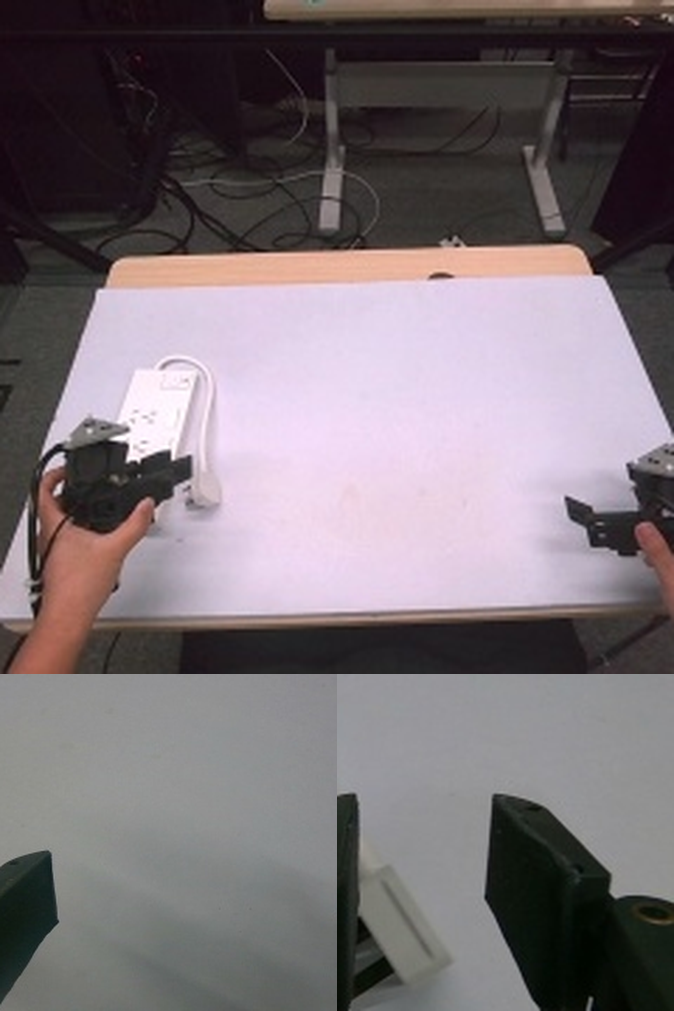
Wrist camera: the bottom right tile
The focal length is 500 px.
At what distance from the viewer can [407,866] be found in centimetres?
19.5

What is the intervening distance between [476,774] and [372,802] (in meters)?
0.055

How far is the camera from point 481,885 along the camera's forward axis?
8.16 inches

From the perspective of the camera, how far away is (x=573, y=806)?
0.253 metres

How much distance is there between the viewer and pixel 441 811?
0.707ft

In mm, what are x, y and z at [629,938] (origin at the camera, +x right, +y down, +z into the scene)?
(16, 13, 73)

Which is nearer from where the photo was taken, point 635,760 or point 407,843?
point 407,843

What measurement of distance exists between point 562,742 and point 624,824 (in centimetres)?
5.3

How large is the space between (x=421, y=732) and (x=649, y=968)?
0.186 m

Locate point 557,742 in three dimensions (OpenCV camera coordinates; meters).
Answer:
(0.026, -0.052, 0.271)

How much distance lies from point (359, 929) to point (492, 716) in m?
0.140

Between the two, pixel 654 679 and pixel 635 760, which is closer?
pixel 635 760

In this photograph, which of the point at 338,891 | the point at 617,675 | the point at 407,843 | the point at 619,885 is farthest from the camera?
the point at 617,675

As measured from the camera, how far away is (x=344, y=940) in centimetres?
7.9

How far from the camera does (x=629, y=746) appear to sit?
0.296m

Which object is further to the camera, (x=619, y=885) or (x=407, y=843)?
(x=619, y=885)

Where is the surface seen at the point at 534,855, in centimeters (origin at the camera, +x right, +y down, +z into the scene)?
(0.5, 0.2, 9.0)

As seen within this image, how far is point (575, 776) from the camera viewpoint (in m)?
0.264

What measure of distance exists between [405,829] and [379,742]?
0.148 feet

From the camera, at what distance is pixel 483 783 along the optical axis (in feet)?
0.767

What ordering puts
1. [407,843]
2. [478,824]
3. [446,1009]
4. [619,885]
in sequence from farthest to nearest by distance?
1. [619,885]
2. [478,824]
3. [407,843]
4. [446,1009]

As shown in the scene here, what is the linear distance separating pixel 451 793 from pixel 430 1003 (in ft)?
0.301

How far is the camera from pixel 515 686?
10.92 inches
